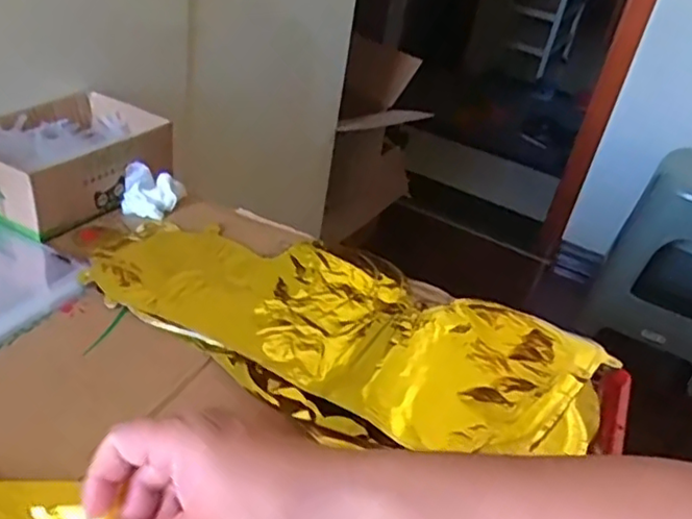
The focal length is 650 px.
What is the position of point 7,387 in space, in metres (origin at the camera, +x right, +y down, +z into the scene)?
(-0.237, 0.089, 0.447)

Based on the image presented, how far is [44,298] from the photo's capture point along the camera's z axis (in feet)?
2.001

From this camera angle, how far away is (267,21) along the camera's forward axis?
53.26 inches

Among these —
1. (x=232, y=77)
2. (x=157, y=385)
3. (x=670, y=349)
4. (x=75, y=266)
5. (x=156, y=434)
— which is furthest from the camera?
(x=670, y=349)

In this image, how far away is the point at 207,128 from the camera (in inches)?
59.71

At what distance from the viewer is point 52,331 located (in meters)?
0.506

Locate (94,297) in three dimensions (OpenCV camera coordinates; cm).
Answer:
(-21.2, 3.2, 54.0)

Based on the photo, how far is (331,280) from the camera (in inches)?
24.02

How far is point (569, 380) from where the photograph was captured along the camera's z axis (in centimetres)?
54.1

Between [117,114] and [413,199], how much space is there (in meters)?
1.612

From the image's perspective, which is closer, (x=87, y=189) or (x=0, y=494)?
(x=0, y=494)

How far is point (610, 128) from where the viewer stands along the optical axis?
212.2 centimetres

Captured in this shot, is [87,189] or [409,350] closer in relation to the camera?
[409,350]

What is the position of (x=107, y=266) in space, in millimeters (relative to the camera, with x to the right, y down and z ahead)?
(-208, 6, 561)

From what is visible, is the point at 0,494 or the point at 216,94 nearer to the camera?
the point at 0,494

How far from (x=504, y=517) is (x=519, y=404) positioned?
230mm

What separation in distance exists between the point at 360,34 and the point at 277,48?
76.8 centimetres

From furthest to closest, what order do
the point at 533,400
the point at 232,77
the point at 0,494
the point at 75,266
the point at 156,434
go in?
the point at 232,77 → the point at 75,266 → the point at 533,400 → the point at 0,494 → the point at 156,434

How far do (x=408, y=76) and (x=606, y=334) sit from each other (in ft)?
3.173

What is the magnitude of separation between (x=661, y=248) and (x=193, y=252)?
6.062 feet

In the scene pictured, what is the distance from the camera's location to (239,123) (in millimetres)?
1501

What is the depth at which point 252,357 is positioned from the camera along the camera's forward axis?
0.499 m

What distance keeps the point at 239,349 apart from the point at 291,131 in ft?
3.547
